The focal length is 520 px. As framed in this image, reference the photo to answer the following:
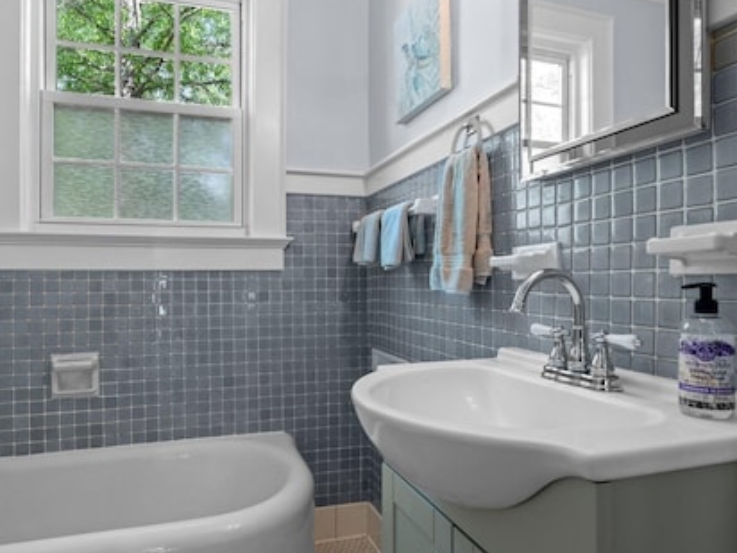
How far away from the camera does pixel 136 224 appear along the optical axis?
2055 mm

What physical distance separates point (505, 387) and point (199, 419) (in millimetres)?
1399

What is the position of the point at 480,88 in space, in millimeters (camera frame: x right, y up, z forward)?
(316, 538, 1499)

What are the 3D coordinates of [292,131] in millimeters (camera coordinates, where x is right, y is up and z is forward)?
(-334, 628, 2227)

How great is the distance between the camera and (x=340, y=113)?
7.54ft

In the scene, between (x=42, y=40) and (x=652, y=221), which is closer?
(x=652, y=221)

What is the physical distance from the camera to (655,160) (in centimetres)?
94

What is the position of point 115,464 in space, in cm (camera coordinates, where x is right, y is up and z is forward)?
(-93, -69, 186)

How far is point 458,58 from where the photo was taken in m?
1.60

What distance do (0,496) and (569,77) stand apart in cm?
216

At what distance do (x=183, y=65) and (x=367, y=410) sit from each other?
1.92 meters

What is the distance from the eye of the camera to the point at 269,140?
2.17 m

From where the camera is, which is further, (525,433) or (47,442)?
(47,442)

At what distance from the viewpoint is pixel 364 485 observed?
7.50 feet

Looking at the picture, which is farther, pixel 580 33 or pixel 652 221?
pixel 580 33

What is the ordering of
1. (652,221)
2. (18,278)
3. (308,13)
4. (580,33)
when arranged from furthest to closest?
(308,13) > (18,278) > (580,33) > (652,221)

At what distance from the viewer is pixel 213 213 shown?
218cm

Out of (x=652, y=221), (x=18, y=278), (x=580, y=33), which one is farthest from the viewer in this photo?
(x=18, y=278)

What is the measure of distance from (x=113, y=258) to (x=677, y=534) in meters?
1.93

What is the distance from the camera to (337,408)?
2264 millimetres

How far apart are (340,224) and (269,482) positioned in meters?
1.09

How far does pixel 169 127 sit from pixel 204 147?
16 centimetres

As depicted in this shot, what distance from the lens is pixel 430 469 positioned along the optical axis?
2.40ft
